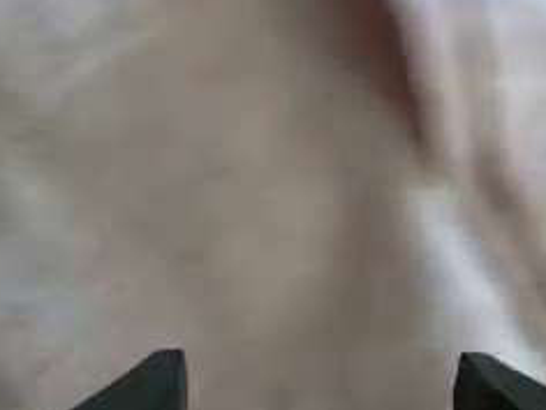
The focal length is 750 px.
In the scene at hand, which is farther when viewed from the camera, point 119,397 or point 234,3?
point 234,3

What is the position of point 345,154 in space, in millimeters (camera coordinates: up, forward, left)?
(9, 145, -14)

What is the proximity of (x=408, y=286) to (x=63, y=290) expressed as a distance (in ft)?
0.21

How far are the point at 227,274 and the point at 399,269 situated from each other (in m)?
0.03

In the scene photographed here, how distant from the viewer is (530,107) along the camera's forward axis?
0.470 ft

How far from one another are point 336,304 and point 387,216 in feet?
0.06

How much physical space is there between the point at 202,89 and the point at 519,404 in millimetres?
79

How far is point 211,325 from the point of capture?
132 mm

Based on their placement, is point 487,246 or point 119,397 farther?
point 487,246

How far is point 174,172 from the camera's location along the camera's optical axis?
5.25 inches

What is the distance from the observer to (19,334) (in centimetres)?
11.8

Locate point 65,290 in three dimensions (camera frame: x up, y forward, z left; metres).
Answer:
(-0.014, 0.122, 0.035)

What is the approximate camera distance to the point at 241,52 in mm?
141

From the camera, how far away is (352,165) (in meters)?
0.14

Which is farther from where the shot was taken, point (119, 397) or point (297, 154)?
point (297, 154)

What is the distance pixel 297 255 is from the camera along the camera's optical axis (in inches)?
5.50

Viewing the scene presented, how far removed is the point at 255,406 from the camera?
0.13 metres

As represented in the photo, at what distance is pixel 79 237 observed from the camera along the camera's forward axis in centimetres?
12.4

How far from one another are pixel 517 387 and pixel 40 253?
0.08 m

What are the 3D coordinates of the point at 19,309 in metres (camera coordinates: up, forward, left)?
(-0.017, 0.119, 0.041)
